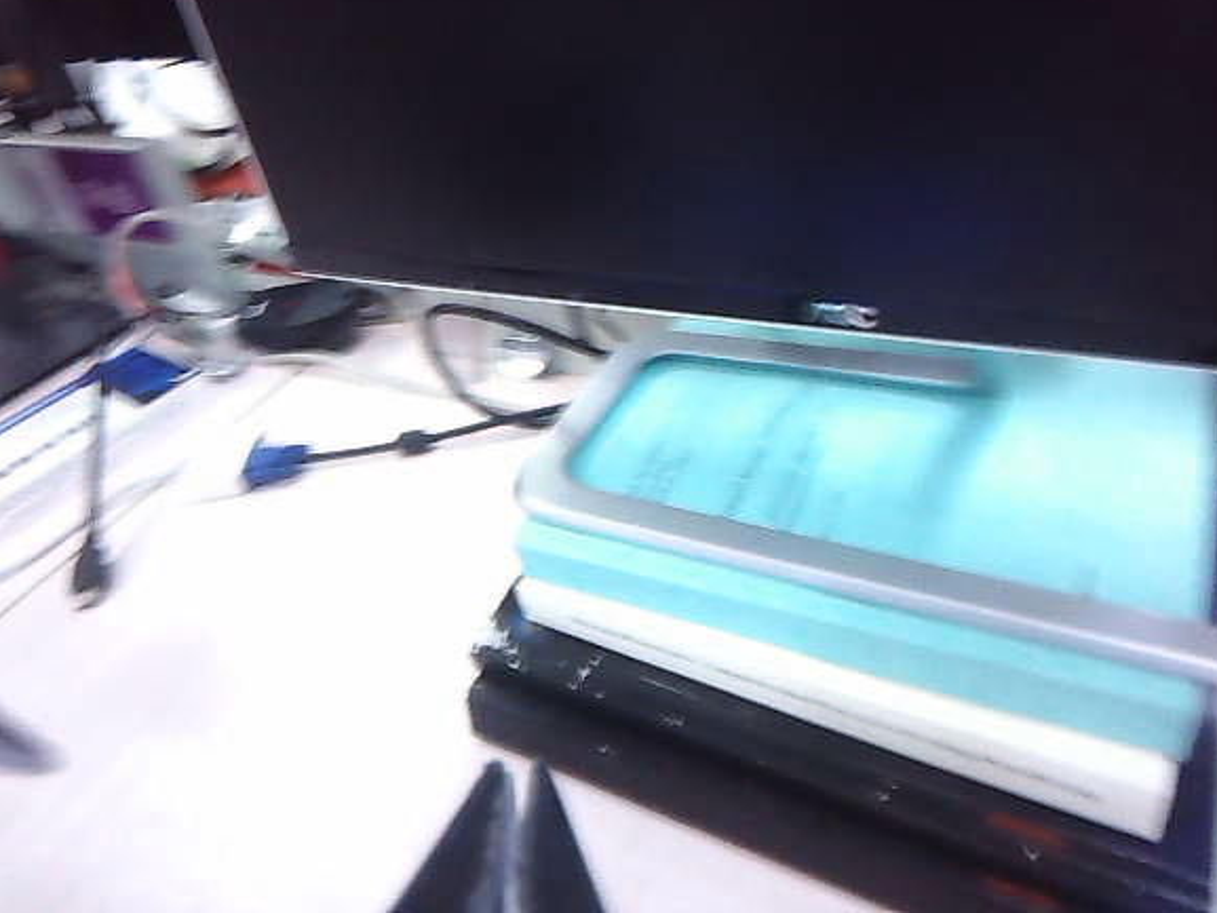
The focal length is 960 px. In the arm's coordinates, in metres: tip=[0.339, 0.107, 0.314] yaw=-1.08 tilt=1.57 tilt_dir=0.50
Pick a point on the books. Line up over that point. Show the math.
Books: pixel (872, 627)
Going straight down, the gripper lands: below the picture
Gap right in the picture ≈ 0.070 m
Gap up in the picture ≈ 0.190 m
Picture right, in the arm's axes = (cos(yaw), sin(yaw)) = (cos(-1.08), sin(-1.08)) = (0.471, -0.882)
Picture up, in the arm's axes = (-sin(yaw), cos(yaw)) = (0.882, 0.471)
Move = gap right * picture right + gap up * picture up = 0.070 * (0.471, -0.882) + 0.190 * (0.882, 0.471) = (0.201, 0.028) m
Target = tip + move = (0.339, 0.107) + (0.201, 0.028) = (0.540, 0.135) m
Length of the move = sqrt(0.201^2 + 0.028^2) = 0.203 m
Already lined up (within 0.02 m)? 0.203 >= 0.02, so no
